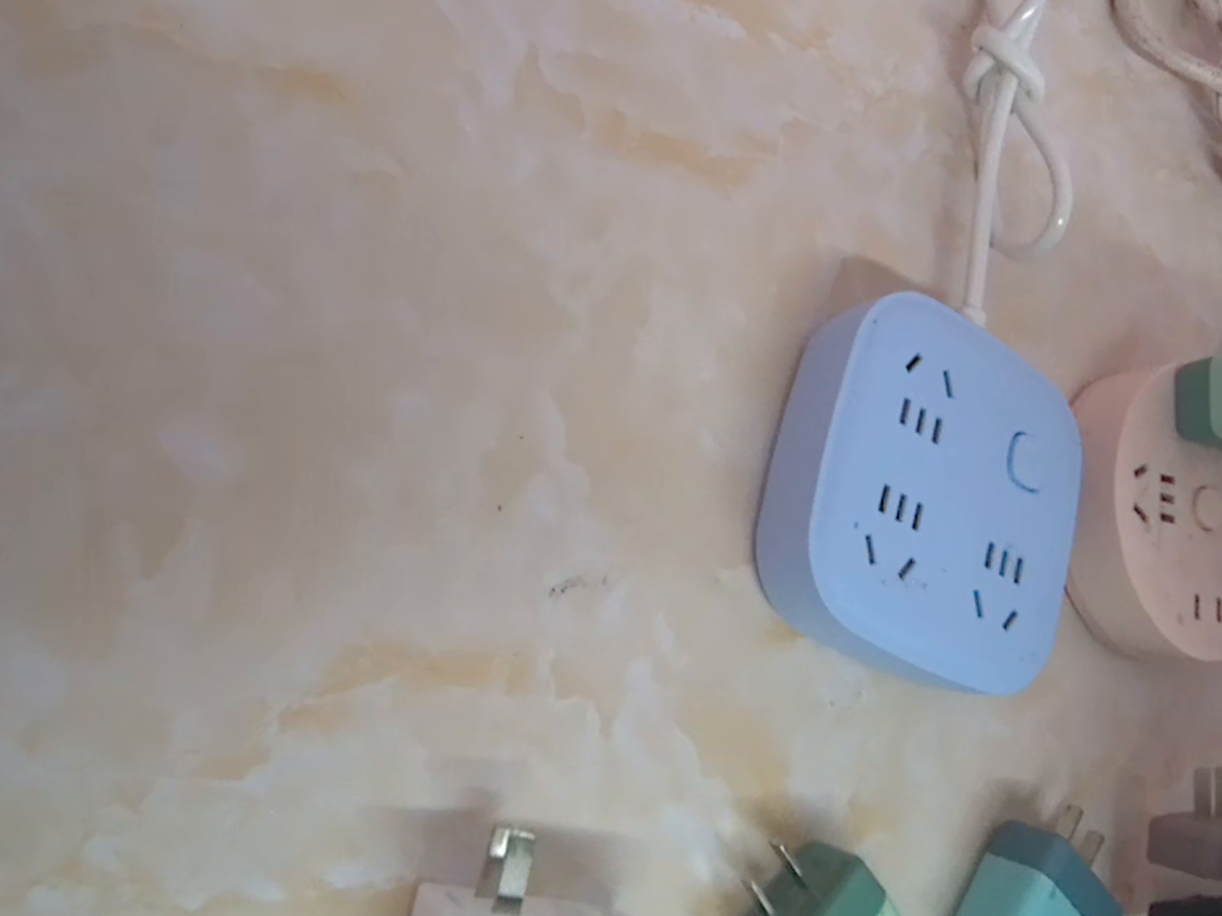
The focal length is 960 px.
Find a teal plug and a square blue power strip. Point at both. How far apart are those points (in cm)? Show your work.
Teal plug: at (1041, 912), depth ≈ 28.5 cm
Square blue power strip: at (926, 459), depth ≈ 27.5 cm
Gap across the image ≈ 13.1 cm
Depth gap = 28.5 − 27.5 = 1.0 cm
Distance = √(gap across the image² + depth gap²) = √(13.1² + 1.0²) = 13.1 cm
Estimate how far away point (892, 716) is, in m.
0.30
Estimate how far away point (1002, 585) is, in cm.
28.5
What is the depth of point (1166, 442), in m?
0.34
